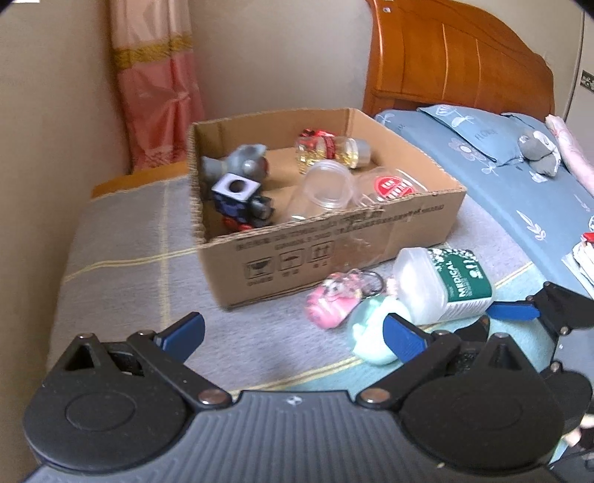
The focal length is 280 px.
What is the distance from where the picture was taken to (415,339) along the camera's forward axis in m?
0.103

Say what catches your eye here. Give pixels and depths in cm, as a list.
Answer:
- pink keychain toy (334, 297): 20.9 cm
- black cube (234, 191): 24.1 cm
- wooden headboard (457, 60): 87.9 cm
- pink curtain (160, 82): 57.3 cm
- pillow (479, 134): 77.7 cm
- cardboard box (427, 219): 23.6 cm

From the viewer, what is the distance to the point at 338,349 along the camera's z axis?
0.204m

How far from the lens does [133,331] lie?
198 millimetres

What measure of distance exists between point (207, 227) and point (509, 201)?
0.755 meters

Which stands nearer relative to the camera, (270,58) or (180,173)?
(180,173)

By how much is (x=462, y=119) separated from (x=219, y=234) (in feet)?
3.390

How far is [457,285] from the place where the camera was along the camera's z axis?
0.195 meters

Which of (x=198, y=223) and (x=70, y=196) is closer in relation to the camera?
(x=198, y=223)

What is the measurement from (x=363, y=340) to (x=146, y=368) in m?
0.153

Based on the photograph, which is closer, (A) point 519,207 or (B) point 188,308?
(B) point 188,308

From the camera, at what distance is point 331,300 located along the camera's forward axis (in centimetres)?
20.8

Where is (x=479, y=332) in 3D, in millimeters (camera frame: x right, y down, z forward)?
(162, 72, 196)

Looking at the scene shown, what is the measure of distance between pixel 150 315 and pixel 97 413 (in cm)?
19.0

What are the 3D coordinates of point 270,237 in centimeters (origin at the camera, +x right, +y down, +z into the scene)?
(-1.6, -0.8, 18.1)

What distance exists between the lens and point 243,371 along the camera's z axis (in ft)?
0.616

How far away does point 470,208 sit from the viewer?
0.345 metres

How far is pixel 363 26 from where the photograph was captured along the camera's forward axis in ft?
2.809
